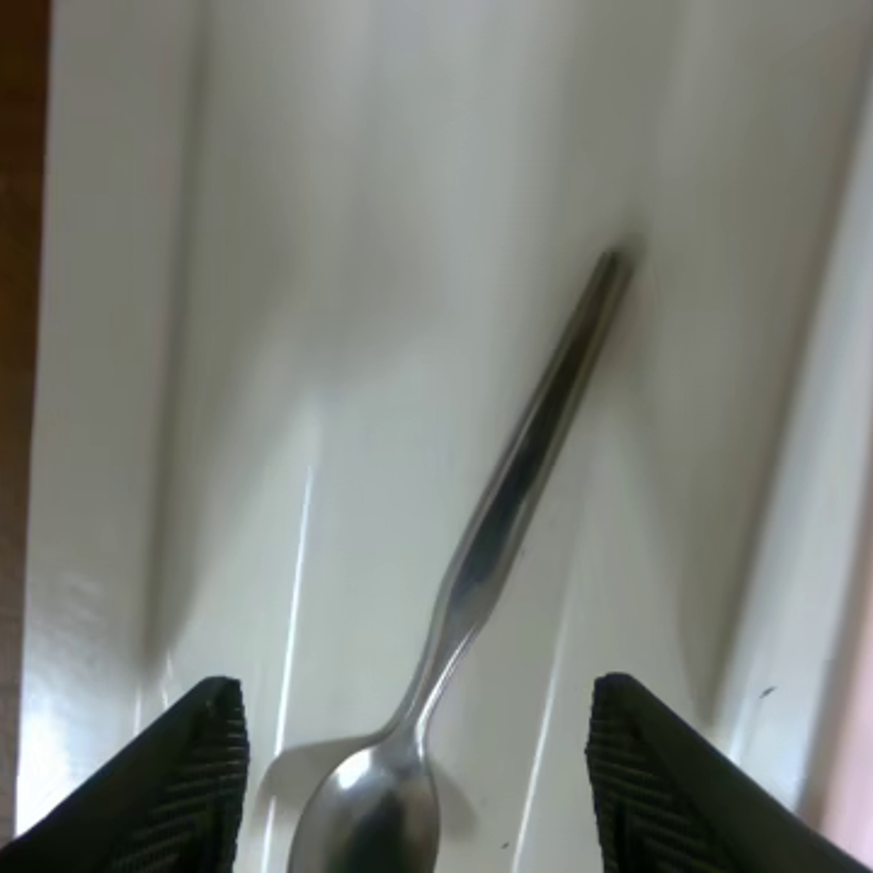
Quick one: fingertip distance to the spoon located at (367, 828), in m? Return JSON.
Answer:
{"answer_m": 0.071}
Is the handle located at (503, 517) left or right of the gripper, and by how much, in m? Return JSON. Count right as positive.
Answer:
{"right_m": 0.015}
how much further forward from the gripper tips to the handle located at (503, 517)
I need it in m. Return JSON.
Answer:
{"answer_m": 0.048}
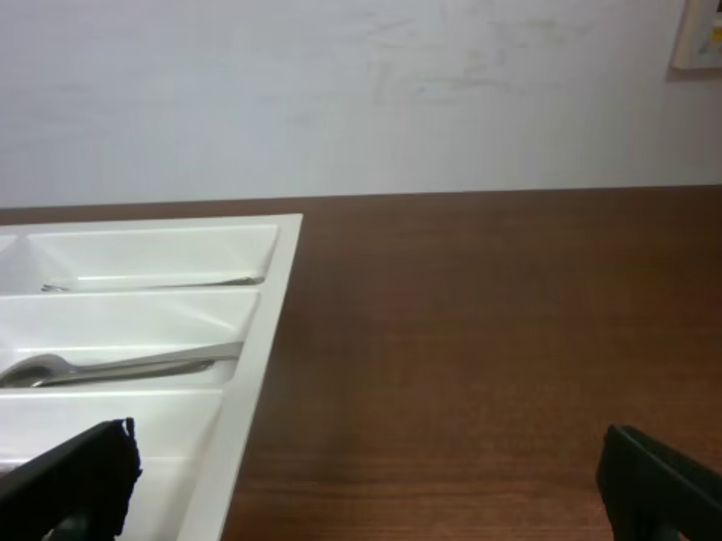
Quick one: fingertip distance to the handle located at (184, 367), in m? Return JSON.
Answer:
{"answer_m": 0.316}
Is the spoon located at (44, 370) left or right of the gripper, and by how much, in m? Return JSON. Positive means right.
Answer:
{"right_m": -0.241}
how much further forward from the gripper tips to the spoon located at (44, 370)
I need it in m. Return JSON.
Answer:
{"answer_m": 0.226}
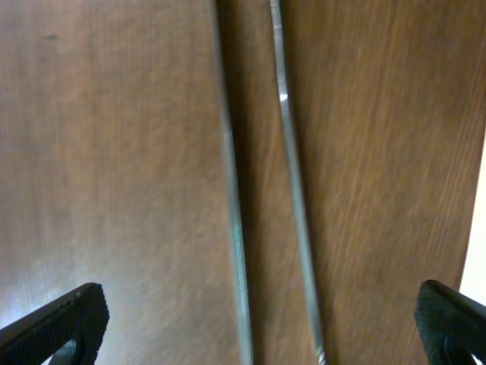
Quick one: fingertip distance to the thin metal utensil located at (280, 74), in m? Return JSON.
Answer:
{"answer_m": 0.084}
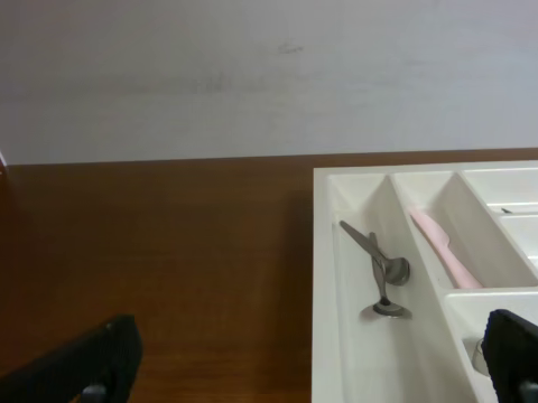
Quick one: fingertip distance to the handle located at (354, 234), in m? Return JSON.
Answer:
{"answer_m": 0.313}
